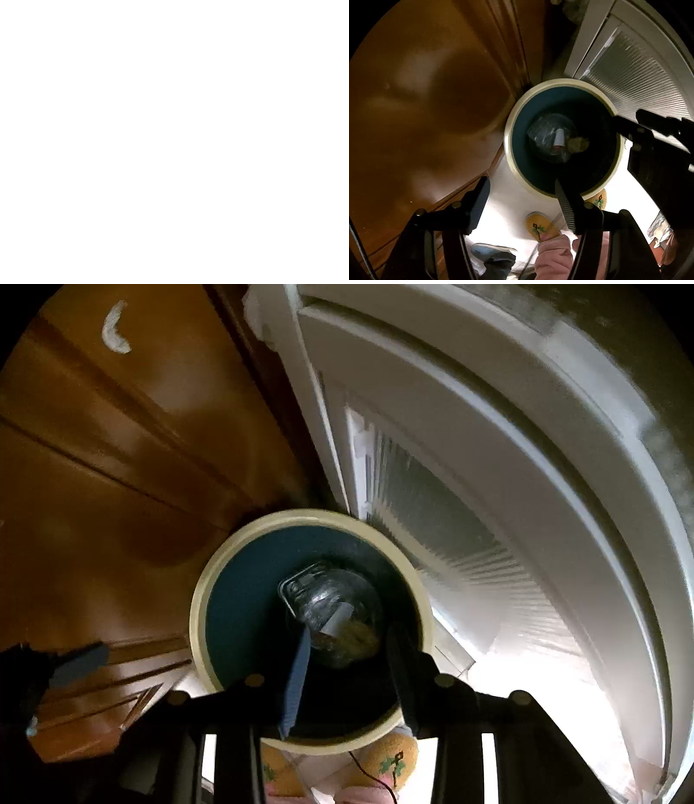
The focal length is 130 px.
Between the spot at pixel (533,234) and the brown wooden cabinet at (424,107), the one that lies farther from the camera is the spot at pixel (533,234).
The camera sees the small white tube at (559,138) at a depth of 0.39 meters.
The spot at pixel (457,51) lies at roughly 0.06 meters from the camera.
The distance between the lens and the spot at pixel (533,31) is 0.11 meters.
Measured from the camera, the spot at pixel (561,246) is 0.36 meters away.
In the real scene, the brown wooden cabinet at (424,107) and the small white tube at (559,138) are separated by 0.37 meters, point to point.
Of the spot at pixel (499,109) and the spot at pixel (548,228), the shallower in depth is the spot at pixel (499,109).
